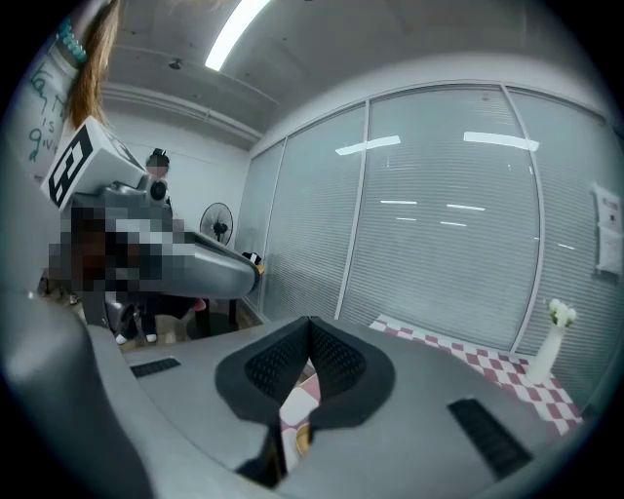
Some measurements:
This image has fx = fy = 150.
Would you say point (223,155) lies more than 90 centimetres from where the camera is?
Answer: yes
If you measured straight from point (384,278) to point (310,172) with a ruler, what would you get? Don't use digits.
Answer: one hundred seven centimetres
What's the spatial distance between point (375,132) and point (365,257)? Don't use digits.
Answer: ninety centimetres
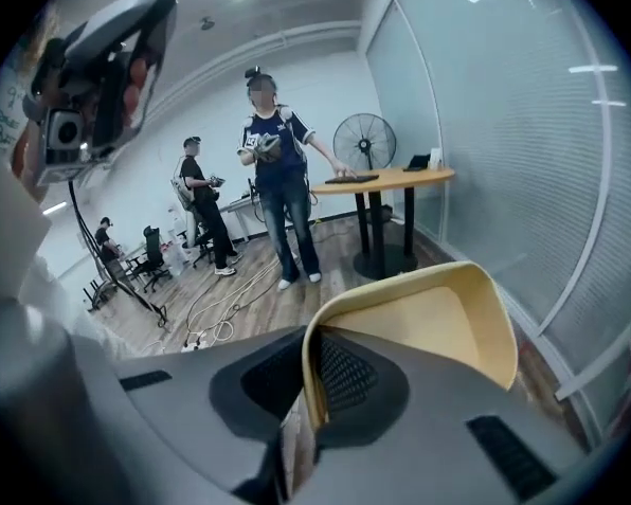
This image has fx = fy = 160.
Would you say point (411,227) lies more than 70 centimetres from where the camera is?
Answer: yes
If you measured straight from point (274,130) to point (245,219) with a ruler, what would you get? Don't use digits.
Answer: one hundred ninety-four centimetres
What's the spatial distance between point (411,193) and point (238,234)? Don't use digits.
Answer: two hundred sixty-one centimetres
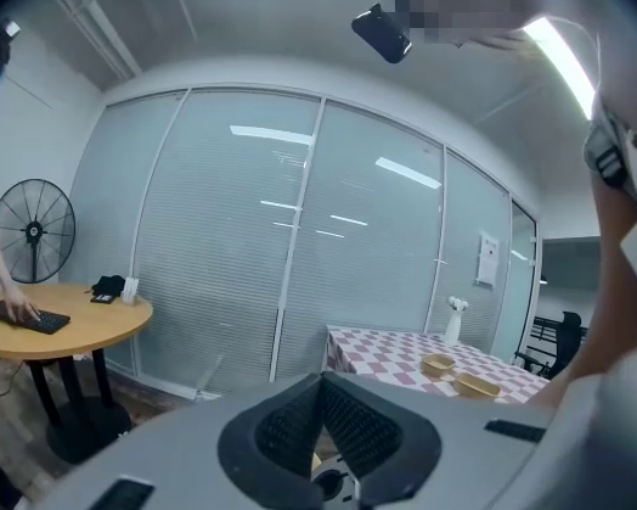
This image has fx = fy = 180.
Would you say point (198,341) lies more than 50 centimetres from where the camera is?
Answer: yes
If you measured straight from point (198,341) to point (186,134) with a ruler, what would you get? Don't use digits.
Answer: one hundred forty-two centimetres
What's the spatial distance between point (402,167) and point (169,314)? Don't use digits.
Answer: one hundred ninety centimetres
